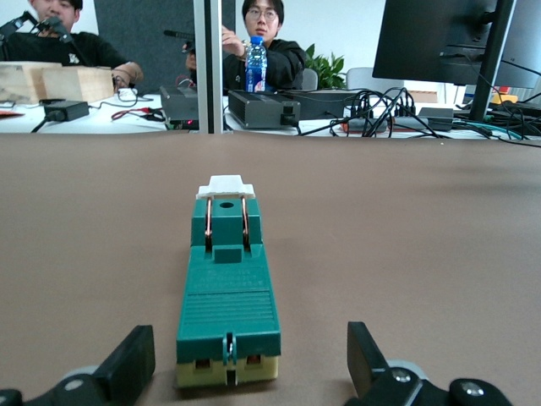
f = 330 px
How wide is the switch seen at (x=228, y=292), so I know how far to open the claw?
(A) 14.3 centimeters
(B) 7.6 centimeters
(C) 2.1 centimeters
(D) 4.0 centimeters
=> (D) 4.0 centimeters
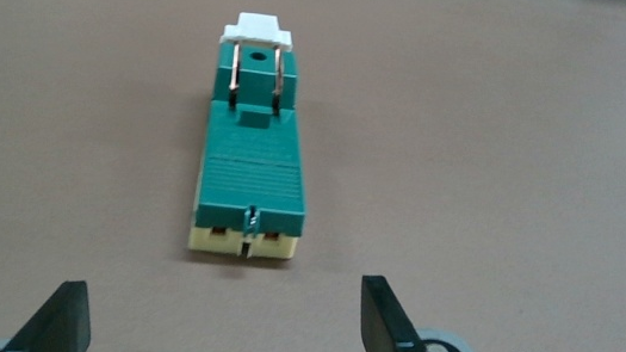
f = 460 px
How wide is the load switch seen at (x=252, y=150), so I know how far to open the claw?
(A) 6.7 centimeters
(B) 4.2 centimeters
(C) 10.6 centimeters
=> (B) 4.2 centimeters
